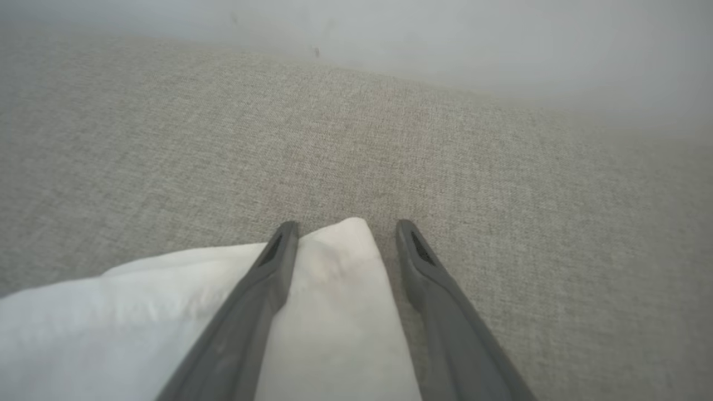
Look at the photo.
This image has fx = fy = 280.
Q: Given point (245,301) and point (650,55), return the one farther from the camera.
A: point (650,55)
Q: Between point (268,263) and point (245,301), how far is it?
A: 1.5 centimetres
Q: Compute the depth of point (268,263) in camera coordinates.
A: 8.8 centimetres
